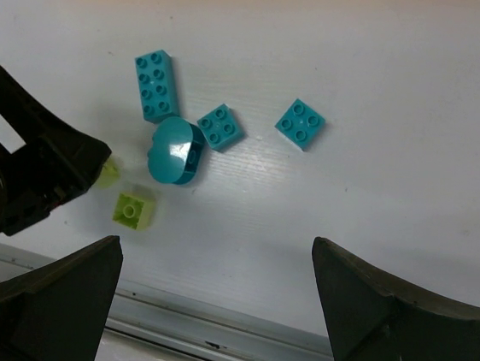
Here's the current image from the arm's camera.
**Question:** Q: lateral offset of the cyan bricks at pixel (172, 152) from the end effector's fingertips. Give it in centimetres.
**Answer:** Estimate: 4.8 centimetres to the left.

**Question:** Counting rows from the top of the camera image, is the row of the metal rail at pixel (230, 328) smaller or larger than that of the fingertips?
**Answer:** The row number is larger for the metal rail at pixel (230, 328).

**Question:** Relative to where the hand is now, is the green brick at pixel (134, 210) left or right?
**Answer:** Going by the photo, left.

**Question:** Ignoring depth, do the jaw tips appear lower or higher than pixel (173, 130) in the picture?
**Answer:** In the picture, the jaw tips appear lower than pixel (173, 130).

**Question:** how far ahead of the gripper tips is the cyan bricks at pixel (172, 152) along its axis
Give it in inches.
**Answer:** I'd say 6.0 inches.

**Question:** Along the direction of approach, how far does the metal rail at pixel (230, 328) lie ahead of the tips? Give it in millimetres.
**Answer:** Roughly 41 millimetres ahead of the tips.

